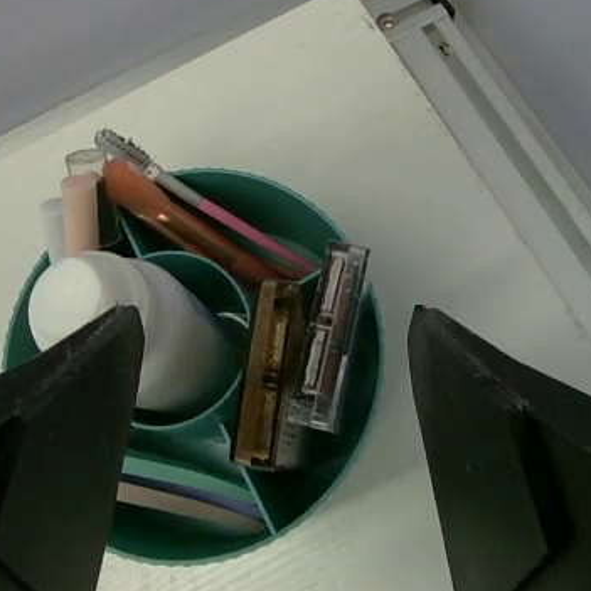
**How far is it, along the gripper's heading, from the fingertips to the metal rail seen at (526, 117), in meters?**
approximately 0.22 m

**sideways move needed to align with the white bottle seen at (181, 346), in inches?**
1 in to the left

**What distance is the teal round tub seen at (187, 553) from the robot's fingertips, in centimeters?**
approximately 13 cm

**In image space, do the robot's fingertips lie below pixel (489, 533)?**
no

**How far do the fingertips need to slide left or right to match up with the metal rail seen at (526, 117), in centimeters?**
15 cm to the right

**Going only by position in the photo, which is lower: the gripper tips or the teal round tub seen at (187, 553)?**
the teal round tub seen at (187, 553)

